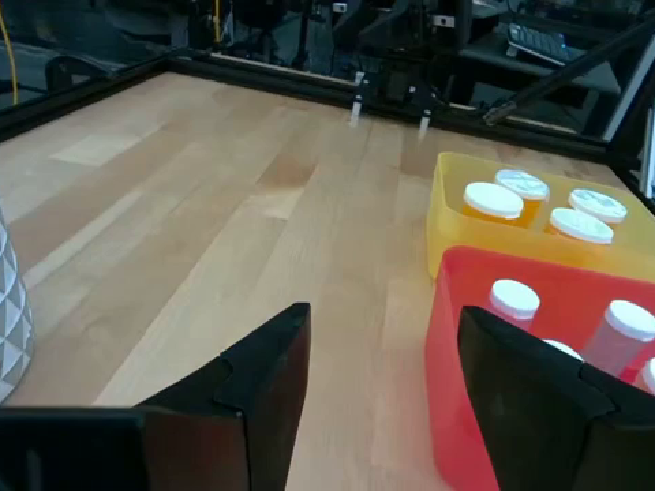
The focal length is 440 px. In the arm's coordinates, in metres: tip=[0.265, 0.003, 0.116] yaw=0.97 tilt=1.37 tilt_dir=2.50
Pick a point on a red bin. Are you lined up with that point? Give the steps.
Red bin: at (446, 390)
Spot straight below the gripper: below the picture
Error right in the picture ~ 0.058 m
Error up in the picture ~ 0.066 m
Picture right, in the arm's axes = (cos(yaw), sin(yaw)) = (cos(0.97), sin(0.97)) = (0.565, 0.825)
Picture up, in the arm's axes = (-sin(yaw), cos(yaw)) = (-0.825, 0.565)
Move = error right * picture right + error up * picture up = 0.058 * (0.565, 0.825) + 0.066 * (-0.825, 0.565) = (-0.022, 0.085) m
Goal = tip + move = (0.265, 0.003) + (-0.022, 0.085) = (0.243, 0.088) m
Length of the move = sqrt((-0.022)**2 + 0.085**2) = 0.088 m
Lined up (within 0.02 m)? 0.088 >= 0.02, so no
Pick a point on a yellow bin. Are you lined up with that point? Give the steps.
Yellow bin: at (452, 232)
Spot straight below the gripper: below the picture
Error right in the picture ~ 0.081 m
Error up in the picture ~ 0.196 m
Picture right, in the arm's axes = (cos(yaw), sin(yaw)) = (cos(0.97), sin(0.97)) = (0.565, 0.825)
Picture up, in the arm's axes = (-sin(yaw), cos(yaw)) = (-0.825, 0.565)
Move = error right * picture right + error up * picture up = 0.081 * (0.565, 0.825) + 0.196 * (-0.825, 0.565) = (-0.116, 0.178) m
Goal = tip + move = (0.265, 0.003) + (-0.116, 0.178) = (0.149, 0.181) m
Length of the move = sqrt((-0.116)**2 + 0.178**2) = 0.212 m
Lined up (within 0.02 m)? 0.212 >= 0.02, so no
